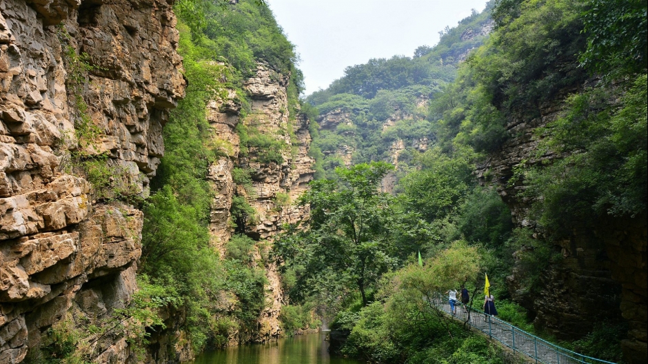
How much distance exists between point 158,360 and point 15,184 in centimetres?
1323

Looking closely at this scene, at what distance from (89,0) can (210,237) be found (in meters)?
19.7

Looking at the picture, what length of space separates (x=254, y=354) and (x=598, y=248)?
21.9 metres

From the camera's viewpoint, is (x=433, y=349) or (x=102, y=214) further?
(x=433, y=349)

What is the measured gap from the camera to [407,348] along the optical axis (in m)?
19.6

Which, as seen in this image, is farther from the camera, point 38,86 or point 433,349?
point 433,349

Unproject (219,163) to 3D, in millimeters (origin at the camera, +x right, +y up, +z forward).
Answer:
(-8036, 1406, 33375)

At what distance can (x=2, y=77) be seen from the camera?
23.5 feet

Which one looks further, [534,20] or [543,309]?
[534,20]

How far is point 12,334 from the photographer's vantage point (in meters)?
7.39

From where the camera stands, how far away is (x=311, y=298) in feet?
130

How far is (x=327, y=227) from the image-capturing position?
86.0ft

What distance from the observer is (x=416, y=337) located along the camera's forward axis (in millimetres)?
19766

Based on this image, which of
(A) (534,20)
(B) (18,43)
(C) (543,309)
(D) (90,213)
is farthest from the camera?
(A) (534,20)

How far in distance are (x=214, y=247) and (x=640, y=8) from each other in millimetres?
24394

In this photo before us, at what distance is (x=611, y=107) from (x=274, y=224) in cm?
3200

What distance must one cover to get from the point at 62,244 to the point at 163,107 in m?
9.04

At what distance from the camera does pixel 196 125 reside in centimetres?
2792

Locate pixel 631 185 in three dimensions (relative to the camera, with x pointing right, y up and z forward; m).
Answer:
(7.29, -0.09, 10.30)

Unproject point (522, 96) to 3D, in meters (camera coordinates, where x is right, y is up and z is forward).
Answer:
(10.42, 4.46, 22.73)

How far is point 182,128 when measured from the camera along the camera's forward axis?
2172 centimetres

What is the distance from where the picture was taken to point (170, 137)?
20.9 metres

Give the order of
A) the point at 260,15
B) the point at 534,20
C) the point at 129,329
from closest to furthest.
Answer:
1. the point at 129,329
2. the point at 534,20
3. the point at 260,15
